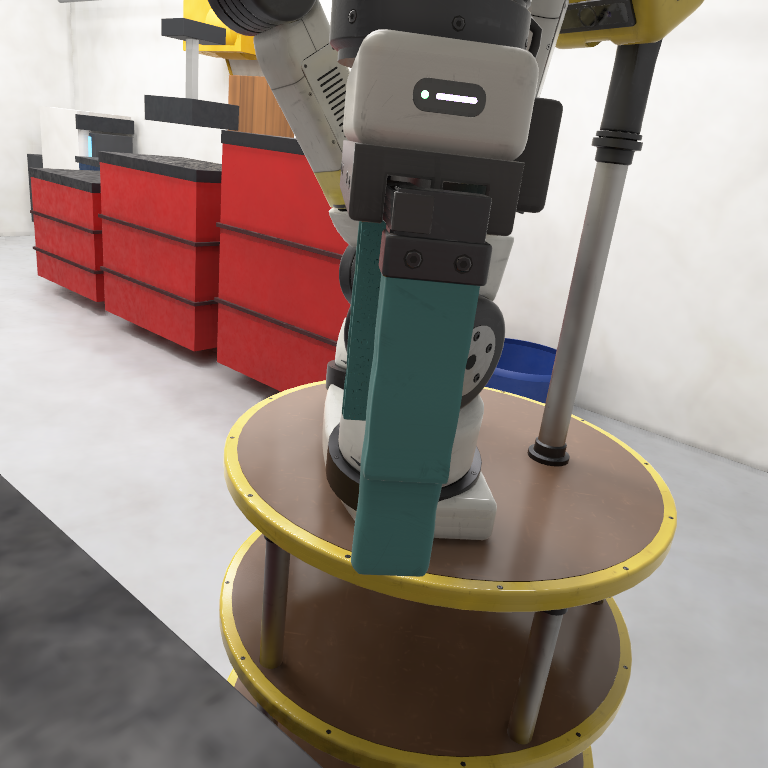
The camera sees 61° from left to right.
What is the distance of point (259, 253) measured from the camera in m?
3.05

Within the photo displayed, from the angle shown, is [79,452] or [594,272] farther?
[79,452]

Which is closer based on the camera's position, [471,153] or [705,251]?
[471,153]

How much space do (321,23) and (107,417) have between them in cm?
250.5

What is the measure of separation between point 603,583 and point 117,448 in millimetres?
2387

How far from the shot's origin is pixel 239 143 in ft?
9.77

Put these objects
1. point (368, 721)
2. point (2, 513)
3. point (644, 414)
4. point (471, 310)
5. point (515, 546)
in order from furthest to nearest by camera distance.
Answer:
point (644, 414), point (368, 721), point (515, 546), point (2, 513), point (471, 310)

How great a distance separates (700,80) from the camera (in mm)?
2997

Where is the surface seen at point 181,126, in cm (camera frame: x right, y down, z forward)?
(-172.1, -218.9, 553.0)

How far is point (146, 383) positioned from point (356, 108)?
3.37 metres

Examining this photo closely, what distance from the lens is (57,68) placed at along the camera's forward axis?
6351mm

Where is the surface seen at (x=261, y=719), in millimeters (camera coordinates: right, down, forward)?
(-76, 207, 401)

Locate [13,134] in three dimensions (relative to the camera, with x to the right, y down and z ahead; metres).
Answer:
(-3.550, -2.391, 6.234)

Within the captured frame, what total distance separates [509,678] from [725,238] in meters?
2.88

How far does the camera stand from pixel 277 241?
292.9 centimetres

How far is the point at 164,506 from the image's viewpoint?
7.484 ft

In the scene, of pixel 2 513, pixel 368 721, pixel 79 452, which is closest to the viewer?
pixel 2 513

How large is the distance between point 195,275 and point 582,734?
3.09 meters

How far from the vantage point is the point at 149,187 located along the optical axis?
351.8cm

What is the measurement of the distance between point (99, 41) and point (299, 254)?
15.483ft

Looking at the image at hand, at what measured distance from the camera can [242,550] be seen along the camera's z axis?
0.99m

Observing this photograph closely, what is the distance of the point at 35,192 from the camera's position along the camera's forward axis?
450.2 centimetres
